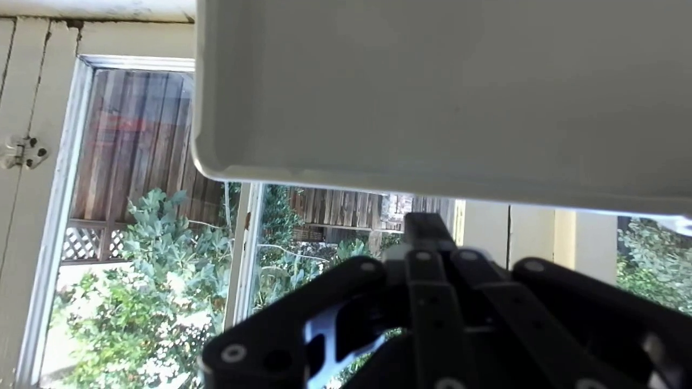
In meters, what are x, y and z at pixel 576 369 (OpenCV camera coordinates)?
(0.042, 0.032, 0.073)

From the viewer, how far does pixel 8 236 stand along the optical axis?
48.7cm

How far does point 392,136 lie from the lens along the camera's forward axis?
0.470 ft

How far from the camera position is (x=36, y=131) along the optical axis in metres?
0.502

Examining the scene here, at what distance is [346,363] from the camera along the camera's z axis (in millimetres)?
113

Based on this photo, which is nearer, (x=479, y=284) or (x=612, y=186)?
(x=479, y=284)

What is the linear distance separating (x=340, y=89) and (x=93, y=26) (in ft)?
1.766

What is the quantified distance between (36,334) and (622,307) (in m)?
0.605

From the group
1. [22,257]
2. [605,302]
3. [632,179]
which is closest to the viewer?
[605,302]

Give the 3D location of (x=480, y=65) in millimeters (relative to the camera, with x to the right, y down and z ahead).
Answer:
(48, -48, 146)

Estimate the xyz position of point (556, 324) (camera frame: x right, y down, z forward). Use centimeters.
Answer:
(4.6, 2.9, 8.8)

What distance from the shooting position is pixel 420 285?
0.102 metres

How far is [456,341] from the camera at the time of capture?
8.1cm

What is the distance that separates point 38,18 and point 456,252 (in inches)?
25.68

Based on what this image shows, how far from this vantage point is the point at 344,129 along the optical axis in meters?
0.145

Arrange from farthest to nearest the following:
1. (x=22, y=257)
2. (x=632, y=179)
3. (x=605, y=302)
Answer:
(x=22, y=257) > (x=632, y=179) > (x=605, y=302)

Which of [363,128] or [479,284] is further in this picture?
[363,128]

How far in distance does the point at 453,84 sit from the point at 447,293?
0.081 metres

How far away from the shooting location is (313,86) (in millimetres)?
148

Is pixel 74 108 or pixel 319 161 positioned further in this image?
pixel 74 108

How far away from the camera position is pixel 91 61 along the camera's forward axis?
20.88 inches

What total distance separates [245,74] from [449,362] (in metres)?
0.122

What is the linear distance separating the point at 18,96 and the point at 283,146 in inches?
21.91
